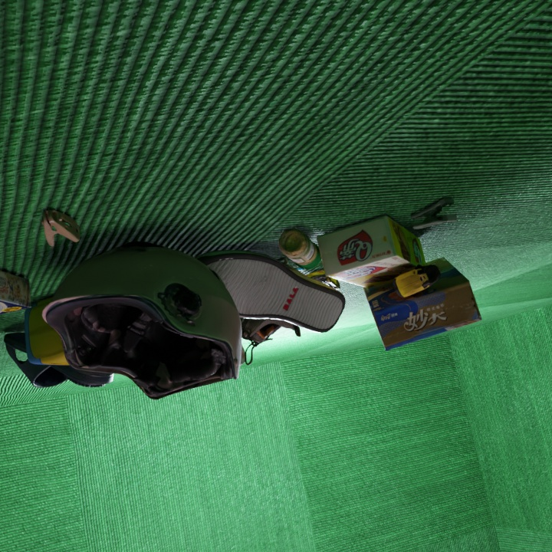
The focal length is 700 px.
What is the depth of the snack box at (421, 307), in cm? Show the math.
Edges: (374, 318), (470, 286)
Real size across the view ≈ 16.7 cm
Size in the image = √((470 − 374)² + (318 − 286)²) = 101 px
Depth = focal length × real size ÷ size in the image = 700 × 16.7 ÷ 101 = 115.7 cm
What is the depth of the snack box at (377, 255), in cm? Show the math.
Edges: (323, 268), (418, 237)
Real size across the view ≈ 15.3 cm
Size in the image = √((418 − 323)² + (268 − 237)²) = 100 px
Depth = focal length × real size ÷ size in the image = 700 × 15.3 ÷ 100 = 107.1 cm
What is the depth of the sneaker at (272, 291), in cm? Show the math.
Edges: (208, 267), (341, 292)
Real size across the view ≈ 20.3 cm
Size in the image = √((341 − 208)² + (292 − 267)²) = 135 px
Depth = focal length × real size ÷ size in the image = 700 × 20.3 ÷ 135 = 105.3 cm
